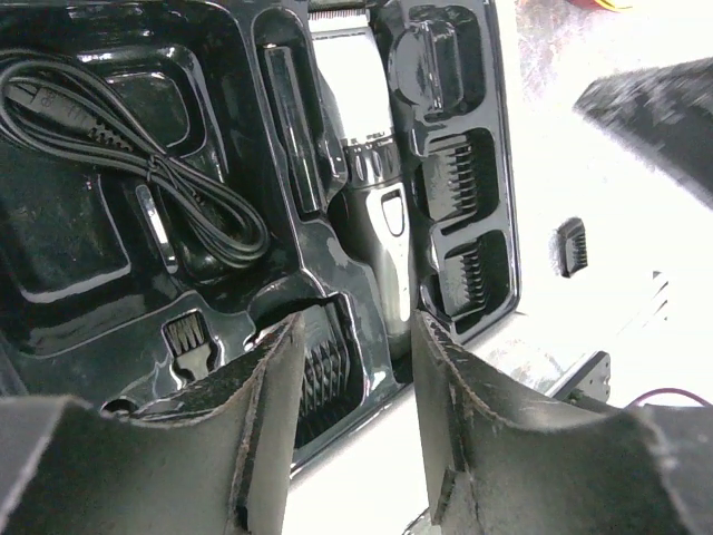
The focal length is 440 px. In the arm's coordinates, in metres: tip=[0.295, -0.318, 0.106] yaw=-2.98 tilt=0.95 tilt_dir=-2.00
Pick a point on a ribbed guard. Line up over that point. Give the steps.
Ribbed guard: at (323, 372)
Going straight down, the gripper lands at: (285, 299)
Offset right in the image ≈ 0.017 m
Offset up in the image ≈ -0.037 m
Image right, in the arm's axes = (cos(yaw), sin(yaw)) = (cos(-2.98), sin(-2.98)) = (-0.987, -0.161)
Image up, in the arm's axes = (-sin(yaw), cos(yaw)) = (0.161, -0.987)
Move = offset right × image right + offset up × image up = 0.017 × (-0.987, -0.161) + (-0.037) × (0.161, -0.987) = (-0.023, 0.034) m
New position = tip + move = (0.295, -0.318) + (-0.023, 0.034) = (0.272, -0.284) m
Length of the move = √((-0.023)² + 0.034²) = 0.041 m
Lined up before moving (within 0.02 m)? 0.041 ≥ 0.02, so no
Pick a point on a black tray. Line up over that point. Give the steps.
Black tray: at (67, 251)
Going straight down, the gripper lands at: (285, 299)
Offset right in the image ≈ -0.076 m
Offset up in the image ≈ 0.024 m
Image right, in the arm's axes = (cos(yaw), sin(yaw)) = (cos(-2.98), sin(-2.98)) = (-0.987, -0.161)
Image up, in the arm's axes = (-sin(yaw), cos(yaw)) = (0.161, -0.987)
Move = offset right × image right + offset up × image up = -0.076 × (-0.987, -0.161) + 0.024 × (0.161, -0.987) = (0.079, -0.011) m
New position = tip + move = (0.295, -0.318) + (0.079, -0.011) = (0.374, -0.329) m
Length of the move = √(0.079² + (-0.011)²) = 0.080 m
Lined up before moving (within 0.02 m)? 0.080 ≥ 0.02, so no
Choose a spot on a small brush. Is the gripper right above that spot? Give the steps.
Small brush: at (188, 339)
Going straight down, the gripper lands at: (285, 299)
Offset right in the image ≈ -0.044 m
Offset up in the image ≈ -0.008 m
Image right, in the arm's axes = (cos(yaw), sin(yaw)) = (cos(-2.98), sin(-2.98)) = (-0.987, -0.161)
Image up, in the arm's axes = (-sin(yaw), cos(yaw)) = (0.161, -0.987)
Move = offset right × image right + offset up × image up = -0.044 × (-0.987, -0.161) + (-0.008) × (0.161, -0.987) = (0.042, 0.015) m
New position = tip + move = (0.295, -0.318) + (0.042, 0.015) = (0.337, -0.303) m
Length of the move = √(0.042² + 0.015²) = 0.045 m
Lined up (within 0.02 m)? 0.045 ≥ 0.02, so no
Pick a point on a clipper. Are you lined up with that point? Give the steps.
Clipper: at (373, 191)
Going straight down, the gripper lands at: (285, 299)
Offset right in the image ≈ 0.043 m
Offset up in the image ≈ 0.047 m
Image right, in the arm's axes = (cos(yaw), sin(yaw)) = (cos(-2.98), sin(-2.98)) = (-0.987, -0.161)
Image up, in the arm's axes = (-sin(yaw), cos(yaw)) = (0.161, -0.987)
Move = offset right × image right + offset up × image up = 0.043 × (-0.987, -0.161) + 0.047 × (0.161, -0.987) = (-0.035, -0.053) m
New position = tip + move = (0.295, -0.318) + (-0.035, -0.053) = (0.260, -0.371) m
Length of the move = √((-0.035)² + (-0.053)²) = 0.064 m
Lined up (within 0.02 m)? 0.064 ≥ 0.02, so no
